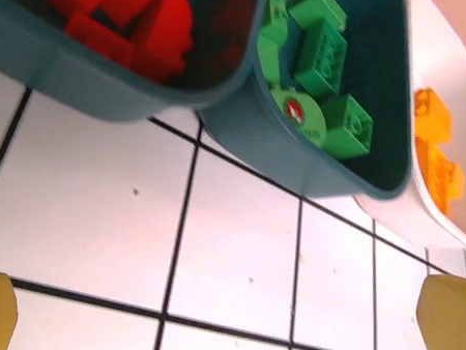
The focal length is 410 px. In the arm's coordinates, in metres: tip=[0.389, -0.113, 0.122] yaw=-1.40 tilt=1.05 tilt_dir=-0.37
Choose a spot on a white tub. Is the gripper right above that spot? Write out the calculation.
White tub: at (430, 226)
Spot straight below the gripper: (38, 298)
Error right in the image ≈ 0.276 m
Error up in the image ≈ 0.056 m
Image right, in the arm's axes = (cos(yaw), sin(yaw)) = (cos(-1.40), sin(-1.40)) = (0.170, -0.985)
Image up, in the arm's axes = (-sin(yaw), cos(yaw)) = (0.985, 0.170)
Move = error right × image right + error up × image up = 0.276 × (0.170, -0.985) + 0.056 × (0.985, 0.170) = (0.102, -0.262) m
Goal = tip + move = (0.389, -0.113) + (0.102, -0.262) = (0.491, -0.375) m
Length of the move = √(0.102² + (-0.262)²) = 0.281 m
Lined up (within 0.02 m)? 0.281 ≥ 0.02, so no
